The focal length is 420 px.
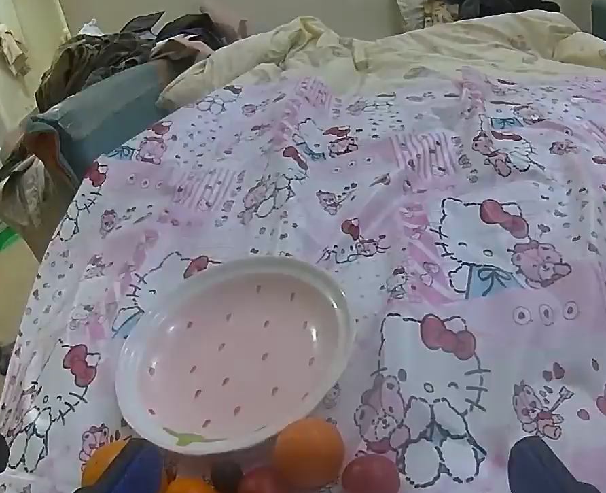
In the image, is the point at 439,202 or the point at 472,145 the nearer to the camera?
the point at 439,202

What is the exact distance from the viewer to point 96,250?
0.500 metres

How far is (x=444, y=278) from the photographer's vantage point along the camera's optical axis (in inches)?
13.25

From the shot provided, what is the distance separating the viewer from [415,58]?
3.136 ft

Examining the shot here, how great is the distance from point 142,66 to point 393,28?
3.504 ft

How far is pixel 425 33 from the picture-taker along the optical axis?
119.8 cm

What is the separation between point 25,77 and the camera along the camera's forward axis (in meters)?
2.510

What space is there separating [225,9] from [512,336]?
158.7 centimetres

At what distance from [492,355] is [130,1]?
1773mm

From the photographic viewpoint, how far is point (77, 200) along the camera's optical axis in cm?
54.3

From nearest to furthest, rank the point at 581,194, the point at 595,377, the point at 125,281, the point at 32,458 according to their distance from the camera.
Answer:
1. the point at 595,377
2. the point at 32,458
3. the point at 581,194
4. the point at 125,281

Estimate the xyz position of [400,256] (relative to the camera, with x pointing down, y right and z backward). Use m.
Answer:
(0.007, 0.085, -0.361)

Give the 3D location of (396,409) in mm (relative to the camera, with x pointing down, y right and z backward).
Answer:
(101, 58, -244)

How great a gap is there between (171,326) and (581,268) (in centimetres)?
36.0

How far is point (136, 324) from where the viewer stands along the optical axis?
13.96 inches

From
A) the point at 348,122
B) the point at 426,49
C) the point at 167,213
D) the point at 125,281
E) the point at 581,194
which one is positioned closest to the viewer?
the point at 581,194

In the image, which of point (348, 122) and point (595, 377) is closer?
point (595, 377)

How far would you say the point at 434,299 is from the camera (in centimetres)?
31.9

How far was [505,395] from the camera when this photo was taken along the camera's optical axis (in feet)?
0.779

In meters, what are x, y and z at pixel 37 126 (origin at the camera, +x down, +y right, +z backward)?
(-0.192, -0.385, -0.508)

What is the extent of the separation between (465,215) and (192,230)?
0.311 meters

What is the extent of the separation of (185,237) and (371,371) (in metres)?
0.300
